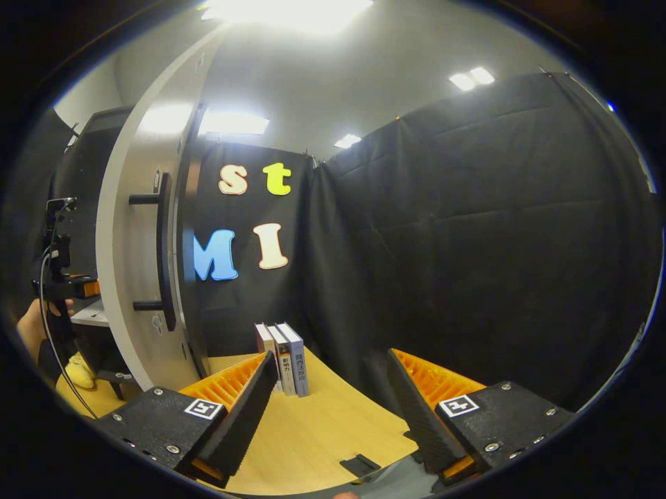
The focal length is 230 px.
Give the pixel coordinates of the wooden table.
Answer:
[316,436]

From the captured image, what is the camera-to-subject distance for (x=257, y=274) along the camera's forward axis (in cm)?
113.0

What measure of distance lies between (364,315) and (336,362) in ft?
1.124

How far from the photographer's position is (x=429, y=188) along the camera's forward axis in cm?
75.6

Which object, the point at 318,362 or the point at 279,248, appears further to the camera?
the point at 279,248

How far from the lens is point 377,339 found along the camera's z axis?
3.028 ft

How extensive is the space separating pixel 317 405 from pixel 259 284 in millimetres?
770

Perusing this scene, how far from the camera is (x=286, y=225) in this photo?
50.57 inches

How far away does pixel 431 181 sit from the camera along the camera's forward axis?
29.32 inches

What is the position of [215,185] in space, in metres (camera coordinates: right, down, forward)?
(-0.667, -0.420, 1.087)

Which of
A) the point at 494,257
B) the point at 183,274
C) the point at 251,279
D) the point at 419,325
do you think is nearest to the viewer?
the point at 183,274

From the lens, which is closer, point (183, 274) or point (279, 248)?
point (183, 274)

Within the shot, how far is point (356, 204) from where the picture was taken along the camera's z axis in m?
1.106

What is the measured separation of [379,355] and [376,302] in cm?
29.1

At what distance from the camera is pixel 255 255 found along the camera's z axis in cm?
114.8

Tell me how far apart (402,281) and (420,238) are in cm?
20.8

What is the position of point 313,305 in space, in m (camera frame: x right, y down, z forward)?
(-0.108, 0.347, 1.171)

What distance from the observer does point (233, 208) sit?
113.2cm
